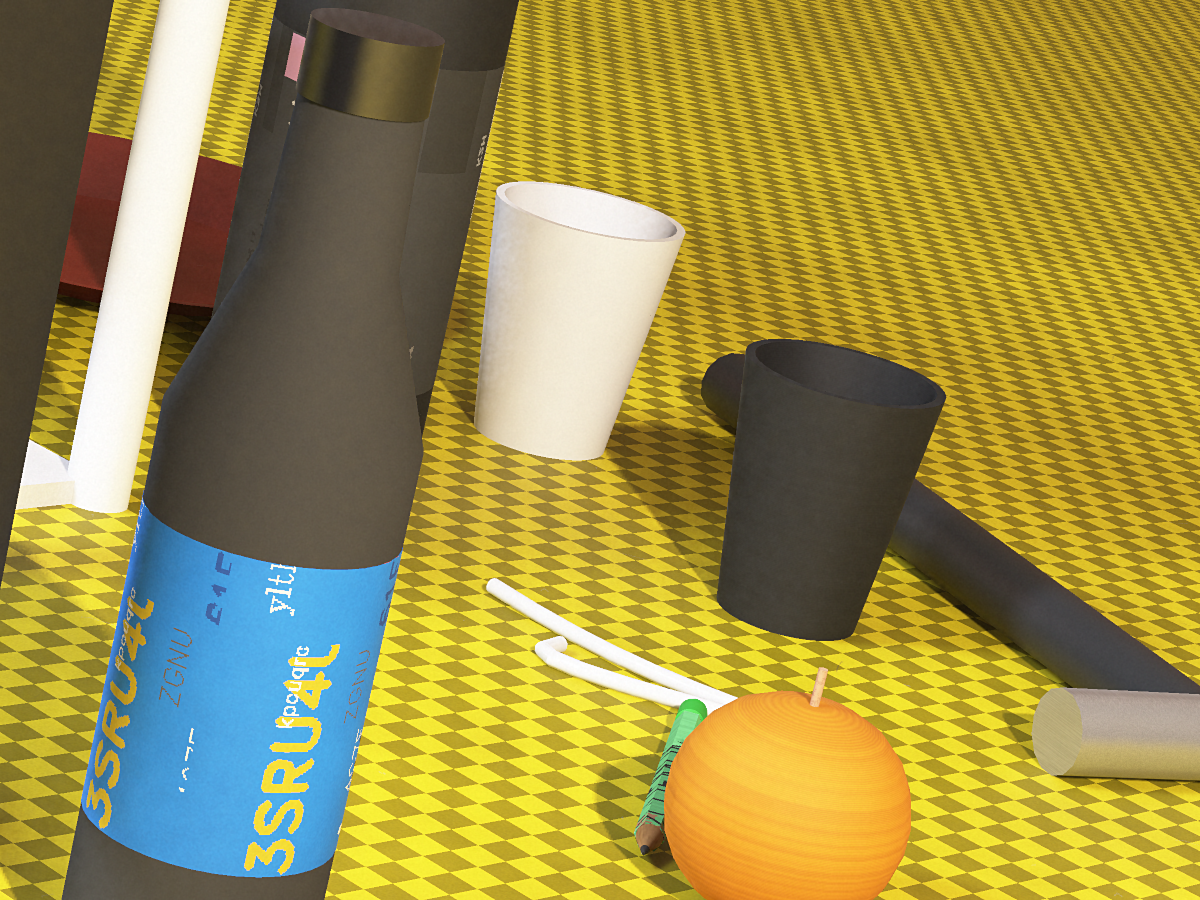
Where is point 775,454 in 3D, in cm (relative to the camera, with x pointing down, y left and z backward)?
(0.1, -5.5, -126.6)

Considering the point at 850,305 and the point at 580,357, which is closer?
the point at 580,357

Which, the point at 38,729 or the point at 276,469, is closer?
the point at 276,469

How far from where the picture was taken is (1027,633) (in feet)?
4.284

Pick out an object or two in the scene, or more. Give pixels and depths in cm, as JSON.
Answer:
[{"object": "cup", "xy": [567, 314], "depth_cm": 139.2}]

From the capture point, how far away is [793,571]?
1.275 meters

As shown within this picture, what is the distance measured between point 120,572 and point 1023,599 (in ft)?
0.996

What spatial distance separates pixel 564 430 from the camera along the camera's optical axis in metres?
1.411

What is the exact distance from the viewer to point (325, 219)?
2.870ft

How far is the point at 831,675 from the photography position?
1257 millimetres

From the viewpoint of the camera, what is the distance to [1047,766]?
121.6cm

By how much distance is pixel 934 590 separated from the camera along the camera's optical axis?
136.7cm

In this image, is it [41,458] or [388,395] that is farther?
[41,458]

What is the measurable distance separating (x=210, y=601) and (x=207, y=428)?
3.9 centimetres

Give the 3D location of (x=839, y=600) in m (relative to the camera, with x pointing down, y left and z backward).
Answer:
(0.048, -0.077, -1.283)

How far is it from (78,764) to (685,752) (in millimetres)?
159

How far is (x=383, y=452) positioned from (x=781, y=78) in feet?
4.414

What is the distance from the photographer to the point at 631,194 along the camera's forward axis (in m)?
1.846
